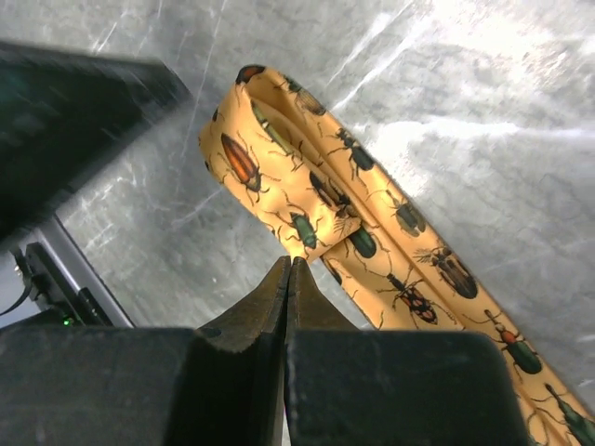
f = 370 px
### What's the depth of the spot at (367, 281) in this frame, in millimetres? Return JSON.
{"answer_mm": 161}

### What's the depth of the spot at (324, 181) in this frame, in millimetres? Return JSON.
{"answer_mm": 154}

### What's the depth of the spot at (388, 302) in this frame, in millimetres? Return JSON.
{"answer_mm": 159}

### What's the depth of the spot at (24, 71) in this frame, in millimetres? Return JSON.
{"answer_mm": 109}

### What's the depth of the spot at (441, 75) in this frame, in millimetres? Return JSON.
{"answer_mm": 135}

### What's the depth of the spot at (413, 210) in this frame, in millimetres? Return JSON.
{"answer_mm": 150}

